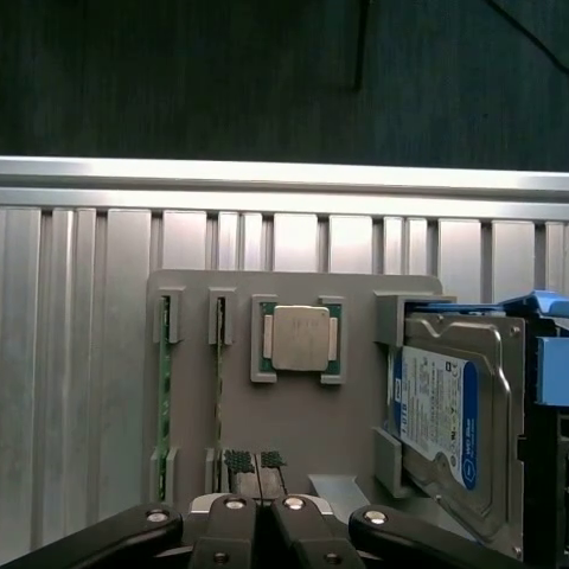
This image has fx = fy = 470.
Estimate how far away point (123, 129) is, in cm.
117.1
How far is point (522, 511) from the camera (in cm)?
17.8
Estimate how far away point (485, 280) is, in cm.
33.9
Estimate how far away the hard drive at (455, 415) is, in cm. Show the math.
Physical size ≈ 9.9 cm
Edges: (454, 517), (457, 314)
Apparent size = √((457 − 454)² + (517 − 314)²) = 203 px
Depth = focal length × physical size / apparent size = 470 × 9.9 / 203 = 22.9 cm
